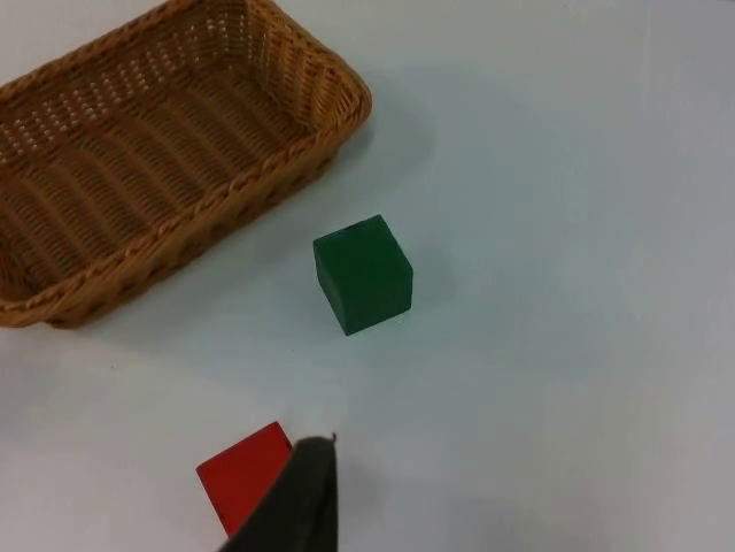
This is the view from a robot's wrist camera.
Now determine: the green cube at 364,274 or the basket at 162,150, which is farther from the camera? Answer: The basket.
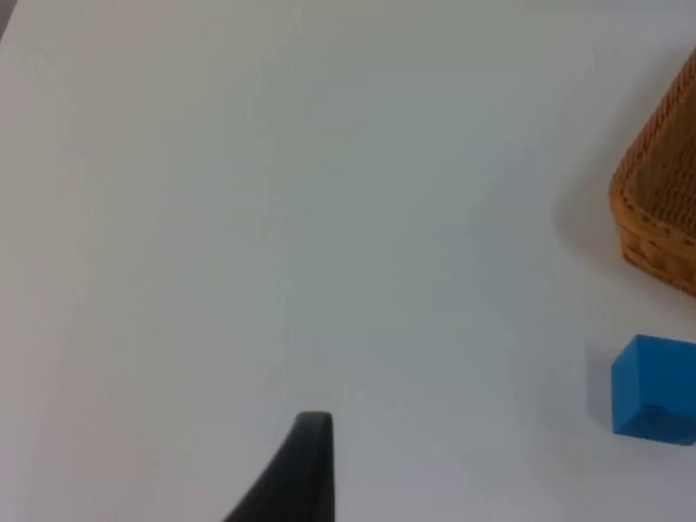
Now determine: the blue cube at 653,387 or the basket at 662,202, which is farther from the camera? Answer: The basket.
